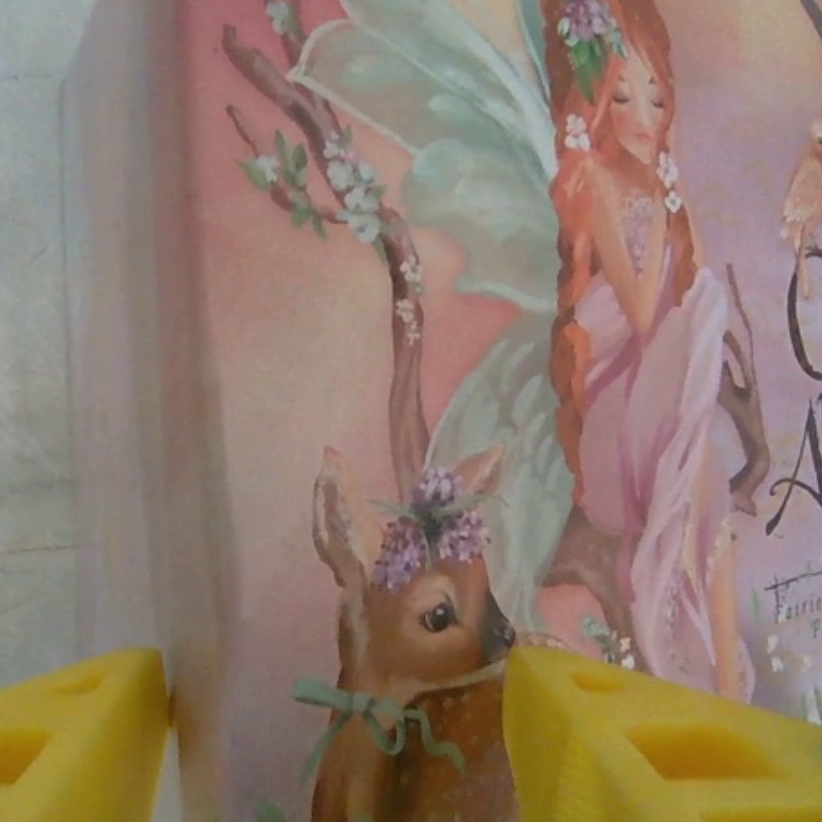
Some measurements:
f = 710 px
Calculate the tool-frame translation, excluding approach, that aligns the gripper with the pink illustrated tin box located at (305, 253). left by 4 millimeters / up by 52 millimeters
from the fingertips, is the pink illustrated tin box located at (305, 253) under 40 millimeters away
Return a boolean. false
